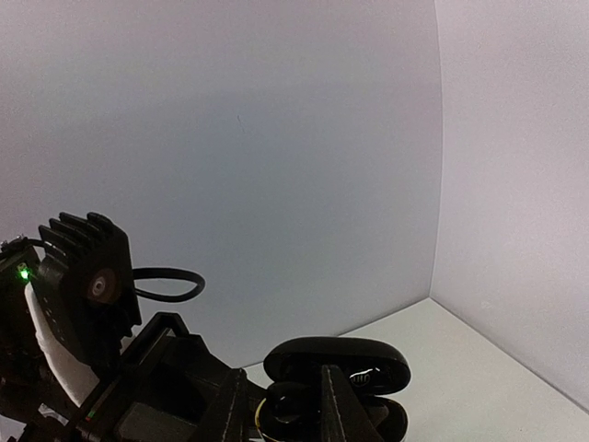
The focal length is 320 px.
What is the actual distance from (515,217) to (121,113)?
2.107ft

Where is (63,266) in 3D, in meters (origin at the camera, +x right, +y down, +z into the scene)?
(-0.067, 0.013, 0.078)

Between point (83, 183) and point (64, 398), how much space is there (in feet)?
1.038

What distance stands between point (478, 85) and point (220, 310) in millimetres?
601

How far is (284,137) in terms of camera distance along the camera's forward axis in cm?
46.0

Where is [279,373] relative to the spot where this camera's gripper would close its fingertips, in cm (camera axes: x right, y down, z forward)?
(-0.3, 0.6, 1.8)

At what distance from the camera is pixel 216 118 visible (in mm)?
415

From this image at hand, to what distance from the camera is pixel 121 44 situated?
13.09 inches

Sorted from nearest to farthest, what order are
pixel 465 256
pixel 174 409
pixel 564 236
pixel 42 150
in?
pixel 174 409, pixel 42 150, pixel 564 236, pixel 465 256

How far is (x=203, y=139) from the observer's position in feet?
1.368

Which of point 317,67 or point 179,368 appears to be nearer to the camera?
point 179,368

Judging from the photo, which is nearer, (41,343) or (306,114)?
(41,343)

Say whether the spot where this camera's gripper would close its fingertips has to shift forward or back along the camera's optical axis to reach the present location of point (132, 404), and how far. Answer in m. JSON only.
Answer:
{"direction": "forward", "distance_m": 0.018}

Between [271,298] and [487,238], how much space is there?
425mm

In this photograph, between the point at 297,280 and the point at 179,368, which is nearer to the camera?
the point at 179,368

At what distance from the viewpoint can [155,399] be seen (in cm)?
12.4

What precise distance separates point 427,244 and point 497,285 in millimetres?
184

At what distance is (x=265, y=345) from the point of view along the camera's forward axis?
1.857 ft

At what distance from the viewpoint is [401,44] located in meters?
0.481

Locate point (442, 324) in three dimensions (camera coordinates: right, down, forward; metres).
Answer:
(0.334, 0.223, 0.607)

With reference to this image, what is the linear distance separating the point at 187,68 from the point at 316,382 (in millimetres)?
406

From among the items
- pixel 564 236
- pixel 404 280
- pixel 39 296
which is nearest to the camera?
pixel 39 296

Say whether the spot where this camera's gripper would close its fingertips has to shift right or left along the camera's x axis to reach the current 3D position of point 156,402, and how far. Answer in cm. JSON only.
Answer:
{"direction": "left", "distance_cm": 6.1}

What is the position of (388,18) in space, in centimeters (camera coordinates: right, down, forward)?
(17.6, -35.4, 45.6)

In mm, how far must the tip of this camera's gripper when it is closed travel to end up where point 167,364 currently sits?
72

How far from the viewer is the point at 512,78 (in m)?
0.391

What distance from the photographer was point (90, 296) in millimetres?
90
